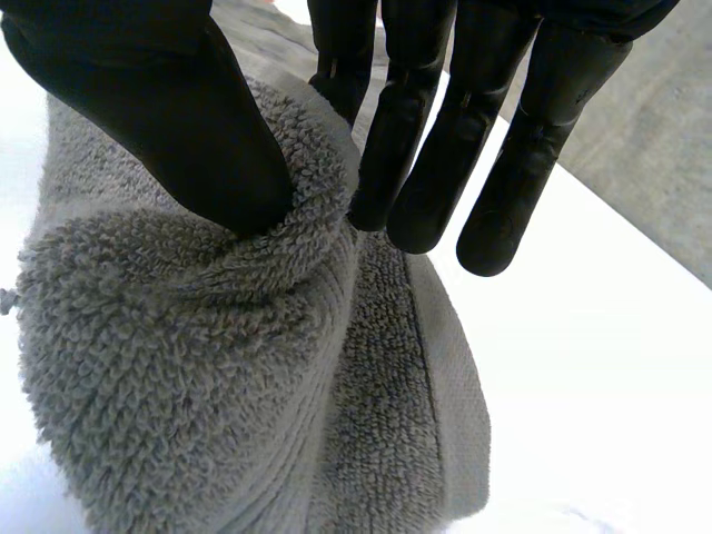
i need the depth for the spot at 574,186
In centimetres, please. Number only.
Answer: 59.2
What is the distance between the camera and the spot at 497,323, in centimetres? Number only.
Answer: 26.1
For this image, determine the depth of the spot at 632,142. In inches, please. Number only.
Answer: 23.0
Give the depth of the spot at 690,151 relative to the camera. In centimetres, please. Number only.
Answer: 54.2
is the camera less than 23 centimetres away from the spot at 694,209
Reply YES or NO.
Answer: NO.
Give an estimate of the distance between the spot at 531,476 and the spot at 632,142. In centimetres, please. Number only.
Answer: 55.6
